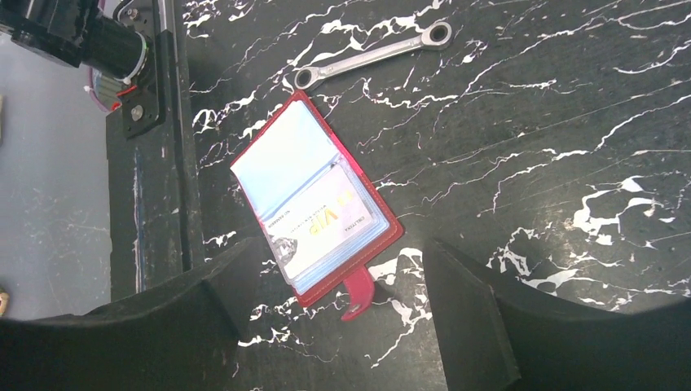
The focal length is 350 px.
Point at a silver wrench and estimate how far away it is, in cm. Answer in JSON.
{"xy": [435, 37], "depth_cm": 26.6}
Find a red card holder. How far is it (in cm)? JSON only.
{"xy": [351, 274], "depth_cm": 26.7}
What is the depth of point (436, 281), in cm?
12.6
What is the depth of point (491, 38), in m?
0.25
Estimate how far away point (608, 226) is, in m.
0.20
